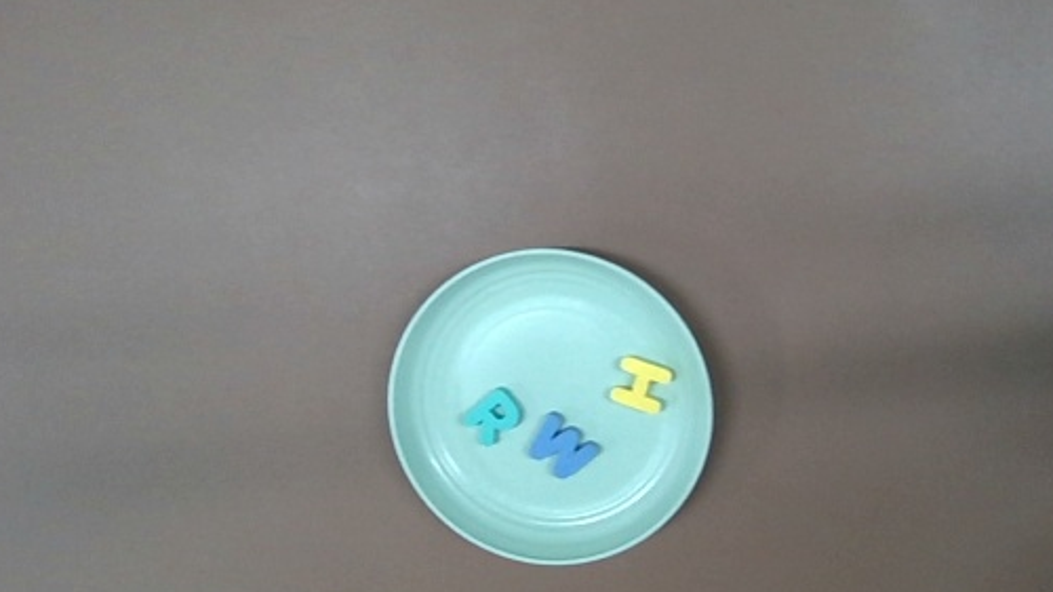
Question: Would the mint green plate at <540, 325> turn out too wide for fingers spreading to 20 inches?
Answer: no

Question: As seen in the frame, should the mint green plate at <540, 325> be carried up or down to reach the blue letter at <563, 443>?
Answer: down

